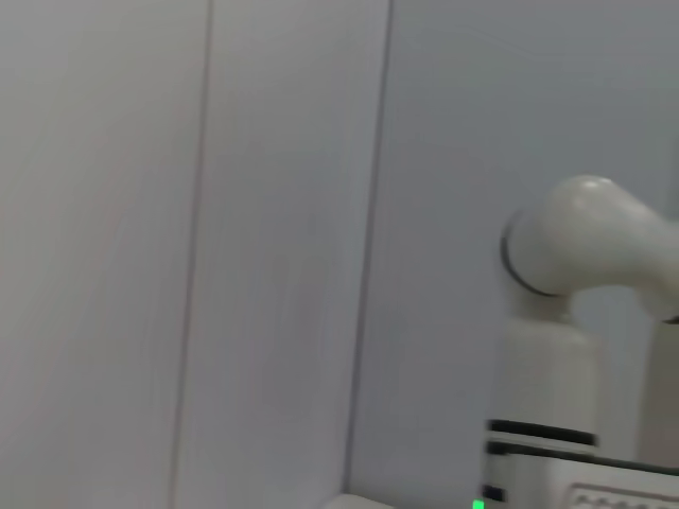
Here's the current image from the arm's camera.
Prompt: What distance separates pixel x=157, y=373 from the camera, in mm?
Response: 570 mm.

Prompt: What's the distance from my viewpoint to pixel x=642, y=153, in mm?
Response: 834 mm.

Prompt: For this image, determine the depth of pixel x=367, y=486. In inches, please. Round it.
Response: 37 in.

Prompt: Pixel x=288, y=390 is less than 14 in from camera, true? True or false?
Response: False.

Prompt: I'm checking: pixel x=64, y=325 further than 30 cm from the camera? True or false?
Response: True.

